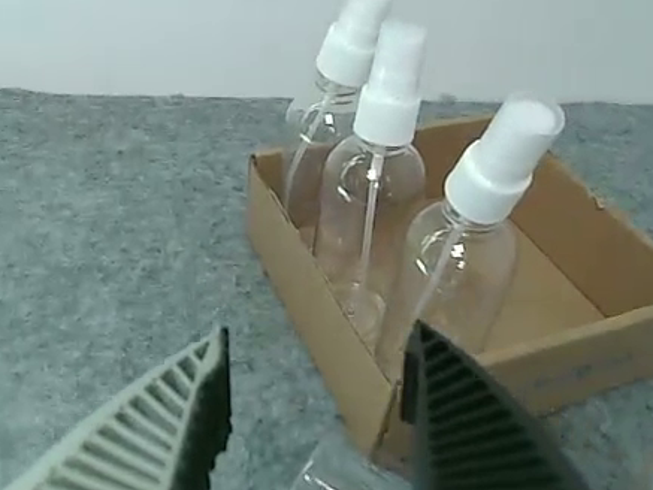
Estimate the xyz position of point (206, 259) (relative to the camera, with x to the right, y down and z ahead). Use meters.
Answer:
(-0.063, 0.007, 0.351)

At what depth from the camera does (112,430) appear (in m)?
0.097

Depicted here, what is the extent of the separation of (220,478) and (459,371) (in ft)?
0.552

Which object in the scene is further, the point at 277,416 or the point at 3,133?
the point at 3,133

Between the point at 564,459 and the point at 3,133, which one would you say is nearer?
the point at 564,459

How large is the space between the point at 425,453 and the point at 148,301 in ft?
0.812

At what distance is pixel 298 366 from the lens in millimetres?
303

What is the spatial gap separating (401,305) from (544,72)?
34.7 centimetres

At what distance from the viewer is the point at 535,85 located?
21.13 inches

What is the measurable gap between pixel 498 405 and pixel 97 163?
1.170 feet

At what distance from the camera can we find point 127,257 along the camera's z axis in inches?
13.63

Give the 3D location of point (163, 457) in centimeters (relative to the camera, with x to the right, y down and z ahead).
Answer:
(-2.2, 2.9, 9.3)

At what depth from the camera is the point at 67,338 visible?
300 mm

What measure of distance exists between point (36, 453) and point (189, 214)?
160 mm

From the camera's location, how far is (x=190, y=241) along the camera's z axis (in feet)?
1.183

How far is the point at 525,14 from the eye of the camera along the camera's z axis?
495mm

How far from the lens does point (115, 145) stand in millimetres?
429

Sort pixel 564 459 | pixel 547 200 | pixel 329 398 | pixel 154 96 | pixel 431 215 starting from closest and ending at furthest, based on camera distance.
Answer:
pixel 564 459
pixel 431 215
pixel 329 398
pixel 547 200
pixel 154 96

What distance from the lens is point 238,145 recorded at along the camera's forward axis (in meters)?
0.443

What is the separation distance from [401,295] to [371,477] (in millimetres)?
73

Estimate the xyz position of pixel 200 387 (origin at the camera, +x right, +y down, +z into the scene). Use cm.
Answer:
(-2.0, 2.3, 10.9)

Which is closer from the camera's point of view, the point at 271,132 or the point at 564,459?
the point at 564,459

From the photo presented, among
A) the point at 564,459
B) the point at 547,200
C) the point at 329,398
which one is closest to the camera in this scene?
the point at 564,459
